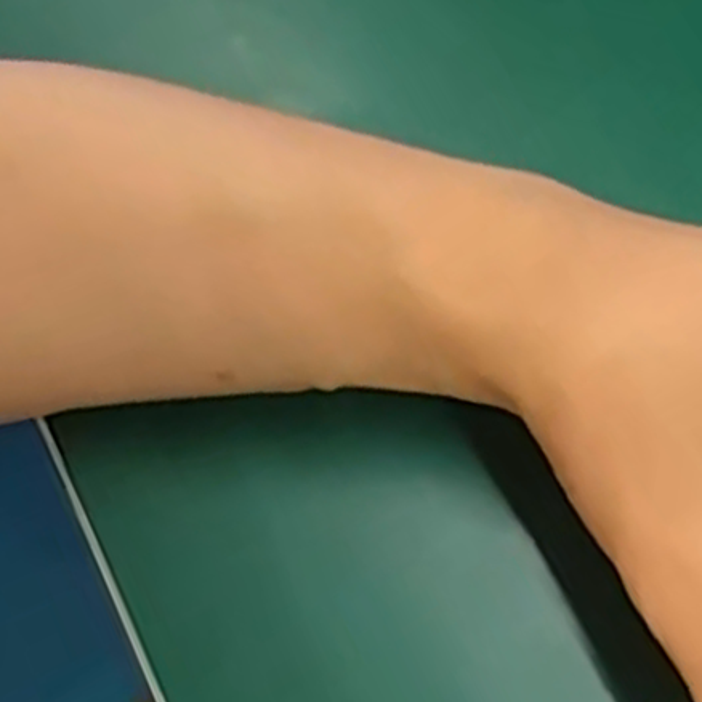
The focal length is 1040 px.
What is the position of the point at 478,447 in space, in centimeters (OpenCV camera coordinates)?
(3.2, 2.3, 26.3)

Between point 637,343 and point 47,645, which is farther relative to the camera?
point 47,645

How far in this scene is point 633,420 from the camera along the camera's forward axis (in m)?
0.20

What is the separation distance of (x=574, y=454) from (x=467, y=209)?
5.6 cm

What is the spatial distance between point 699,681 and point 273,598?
11.9cm

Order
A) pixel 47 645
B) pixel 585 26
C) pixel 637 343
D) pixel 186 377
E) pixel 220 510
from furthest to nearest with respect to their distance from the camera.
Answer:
pixel 47 645 → pixel 585 26 → pixel 220 510 → pixel 186 377 → pixel 637 343

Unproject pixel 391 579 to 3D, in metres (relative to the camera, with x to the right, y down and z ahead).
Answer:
(0.012, 0.055, 0.273)

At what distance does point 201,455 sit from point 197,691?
57mm

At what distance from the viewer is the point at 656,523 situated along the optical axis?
19.5 centimetres

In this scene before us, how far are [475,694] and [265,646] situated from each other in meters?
0.05

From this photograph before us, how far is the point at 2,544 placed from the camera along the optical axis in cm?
98.5

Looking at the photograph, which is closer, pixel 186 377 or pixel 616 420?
pixel 616 420

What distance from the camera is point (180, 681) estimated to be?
0.935 feet

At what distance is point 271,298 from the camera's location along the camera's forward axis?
0.746 ft

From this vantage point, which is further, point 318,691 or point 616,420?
point 318,691

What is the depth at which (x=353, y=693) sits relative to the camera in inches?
10.88

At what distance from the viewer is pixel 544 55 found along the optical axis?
1.325ft

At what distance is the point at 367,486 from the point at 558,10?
0.727 ft

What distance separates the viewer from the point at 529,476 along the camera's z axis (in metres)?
0.26

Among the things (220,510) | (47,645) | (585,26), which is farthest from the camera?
(47,645)

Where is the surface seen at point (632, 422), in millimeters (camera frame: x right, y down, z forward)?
(53, 14, 196)

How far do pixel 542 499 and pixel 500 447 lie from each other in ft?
0.05

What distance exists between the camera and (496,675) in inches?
10.53
